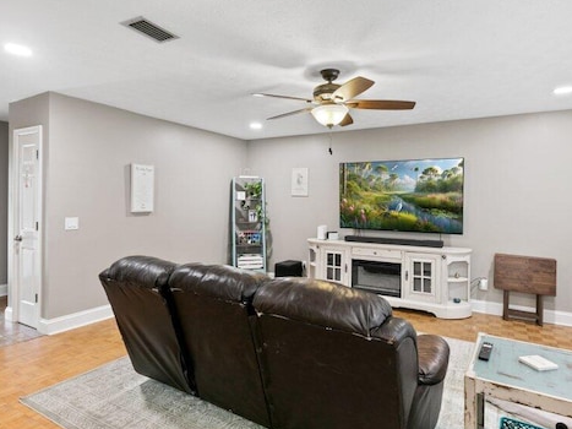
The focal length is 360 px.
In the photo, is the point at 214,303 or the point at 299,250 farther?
the point at 299,250

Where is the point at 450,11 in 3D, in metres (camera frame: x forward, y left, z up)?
(2.05, -0.97, 1.19)

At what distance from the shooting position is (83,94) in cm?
399

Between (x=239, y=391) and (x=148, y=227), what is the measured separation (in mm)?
3306

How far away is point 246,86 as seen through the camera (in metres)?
3.54

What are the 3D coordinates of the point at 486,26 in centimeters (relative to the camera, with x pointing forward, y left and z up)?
(220, -128, 119)

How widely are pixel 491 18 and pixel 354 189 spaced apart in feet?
11.5

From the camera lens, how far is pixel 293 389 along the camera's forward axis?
191cm

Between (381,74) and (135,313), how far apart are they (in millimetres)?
2713

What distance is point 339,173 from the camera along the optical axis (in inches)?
224

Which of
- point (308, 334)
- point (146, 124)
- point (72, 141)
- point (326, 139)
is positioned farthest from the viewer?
point (326, 139)

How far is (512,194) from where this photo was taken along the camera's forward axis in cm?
444

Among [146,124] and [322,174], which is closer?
[146,124]

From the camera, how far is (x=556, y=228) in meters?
4.20

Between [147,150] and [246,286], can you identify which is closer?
[246,286]

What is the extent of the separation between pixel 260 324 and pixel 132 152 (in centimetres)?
368

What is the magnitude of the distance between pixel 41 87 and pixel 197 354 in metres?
3.21

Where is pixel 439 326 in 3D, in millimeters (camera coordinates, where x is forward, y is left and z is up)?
(4197, -1802, -1309)

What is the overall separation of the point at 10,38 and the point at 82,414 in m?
2.63

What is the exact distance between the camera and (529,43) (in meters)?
2.41

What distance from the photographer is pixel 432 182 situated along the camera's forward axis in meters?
4.88

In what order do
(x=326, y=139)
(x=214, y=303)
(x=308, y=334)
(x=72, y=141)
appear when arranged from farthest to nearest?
1. (x=326, y=139)
2. (x=72, y=141)
3. (x=214, y=303)
4. (x=308, y=334)

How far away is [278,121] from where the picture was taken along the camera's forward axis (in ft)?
16.8
